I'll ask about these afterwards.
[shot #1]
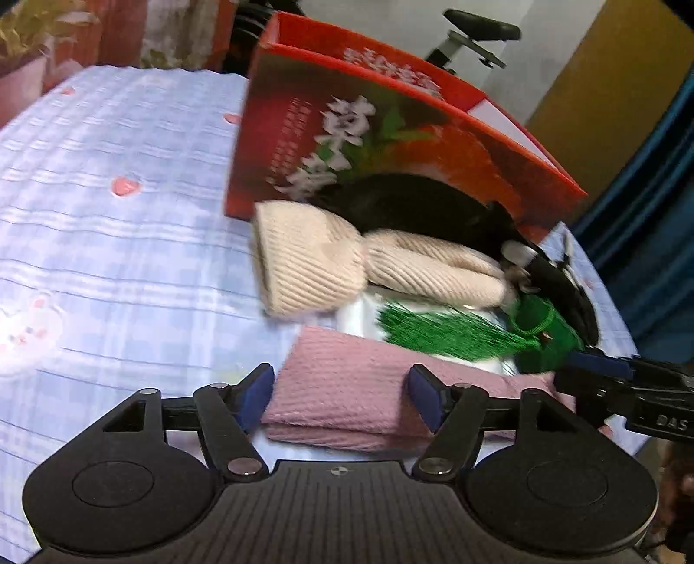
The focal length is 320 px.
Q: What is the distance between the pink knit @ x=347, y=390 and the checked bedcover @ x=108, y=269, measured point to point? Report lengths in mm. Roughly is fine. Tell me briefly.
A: About 159 mm apart.
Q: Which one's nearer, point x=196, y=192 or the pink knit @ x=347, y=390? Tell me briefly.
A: The pink knit @ x=347, y=390.
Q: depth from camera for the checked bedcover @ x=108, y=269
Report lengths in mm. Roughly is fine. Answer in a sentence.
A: The camera is 163 mm from the checked bedcover @ x=108, y=269.
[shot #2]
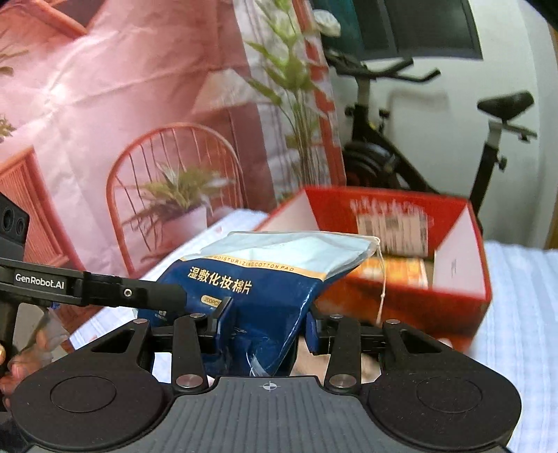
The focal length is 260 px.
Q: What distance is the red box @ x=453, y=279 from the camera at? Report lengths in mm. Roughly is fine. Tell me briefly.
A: 270 mm from the camera.
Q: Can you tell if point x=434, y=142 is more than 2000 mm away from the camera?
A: No
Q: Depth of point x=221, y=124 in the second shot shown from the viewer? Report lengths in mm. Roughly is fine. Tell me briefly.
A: About 691 mm.
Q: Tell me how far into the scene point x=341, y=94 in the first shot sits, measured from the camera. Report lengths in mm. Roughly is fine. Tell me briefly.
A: About 157 mm from the camera.
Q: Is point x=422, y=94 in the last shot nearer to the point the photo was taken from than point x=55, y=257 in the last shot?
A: No
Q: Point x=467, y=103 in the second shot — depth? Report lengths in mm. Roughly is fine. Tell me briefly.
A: 778 mm, roughly.
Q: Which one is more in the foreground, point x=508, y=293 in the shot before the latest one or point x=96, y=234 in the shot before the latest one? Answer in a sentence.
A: Point x=96, y=234 in the shot before the latest one is closest.
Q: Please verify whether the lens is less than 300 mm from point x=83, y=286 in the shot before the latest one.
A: Yes
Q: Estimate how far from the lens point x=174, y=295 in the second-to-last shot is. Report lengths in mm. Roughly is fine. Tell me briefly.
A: Around 172 mm.
